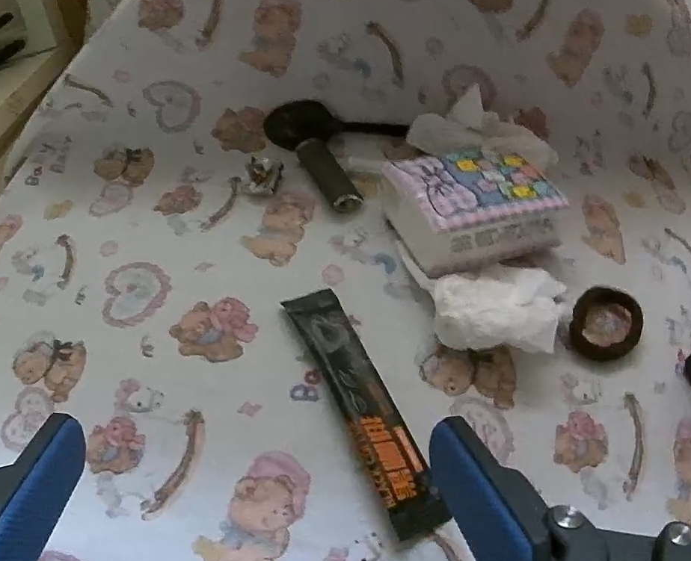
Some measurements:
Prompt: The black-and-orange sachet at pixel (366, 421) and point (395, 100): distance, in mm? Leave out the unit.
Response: 178

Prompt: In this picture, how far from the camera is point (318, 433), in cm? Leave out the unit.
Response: 14.9

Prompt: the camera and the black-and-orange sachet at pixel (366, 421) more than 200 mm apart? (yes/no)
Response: No.

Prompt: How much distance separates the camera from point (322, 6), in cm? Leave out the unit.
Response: 20.1

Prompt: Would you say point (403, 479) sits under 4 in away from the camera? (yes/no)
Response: No.

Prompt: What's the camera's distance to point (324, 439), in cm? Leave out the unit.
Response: 14.8

